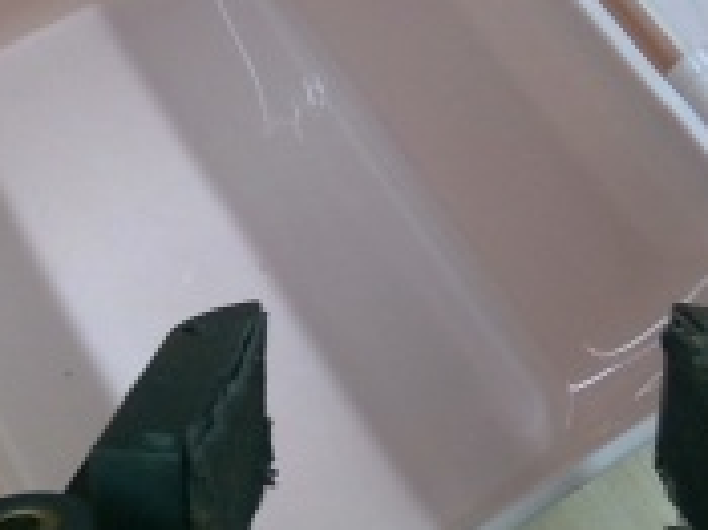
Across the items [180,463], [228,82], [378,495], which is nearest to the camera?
[180,463]

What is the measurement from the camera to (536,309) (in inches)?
9.95

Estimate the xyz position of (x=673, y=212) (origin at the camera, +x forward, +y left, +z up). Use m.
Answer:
(0.154, -0.057, 0.009)

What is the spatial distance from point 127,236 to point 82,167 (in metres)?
0.028

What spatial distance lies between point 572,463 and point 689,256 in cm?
7.0

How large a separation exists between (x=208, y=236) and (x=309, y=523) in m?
0.092

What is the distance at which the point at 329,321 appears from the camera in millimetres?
262

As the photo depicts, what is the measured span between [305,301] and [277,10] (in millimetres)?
103

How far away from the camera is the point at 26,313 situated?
264 millimetres

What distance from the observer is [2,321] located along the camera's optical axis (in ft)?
0.863

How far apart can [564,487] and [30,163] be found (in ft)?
0.748

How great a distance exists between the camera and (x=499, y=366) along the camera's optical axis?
256mm

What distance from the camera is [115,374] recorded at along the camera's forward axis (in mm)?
257

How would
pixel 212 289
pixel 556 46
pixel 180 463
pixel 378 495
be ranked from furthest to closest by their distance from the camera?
pixel 212 289
pixel 378 495
pixel 556 46
pixel 180 463

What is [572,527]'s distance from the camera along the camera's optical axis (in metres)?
0.238

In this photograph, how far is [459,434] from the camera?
24.9cm

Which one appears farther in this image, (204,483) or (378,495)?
(378,495)

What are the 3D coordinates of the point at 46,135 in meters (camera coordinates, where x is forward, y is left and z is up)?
(0.286, 0.098, 0.041)

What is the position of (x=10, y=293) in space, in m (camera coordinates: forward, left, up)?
(0.266, 0.103, -0.009)

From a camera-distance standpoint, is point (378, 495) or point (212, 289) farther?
point (212, 289)

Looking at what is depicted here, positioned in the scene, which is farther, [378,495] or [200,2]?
[200,2]

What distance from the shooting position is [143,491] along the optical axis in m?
0.072

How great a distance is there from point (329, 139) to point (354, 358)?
0.073 m
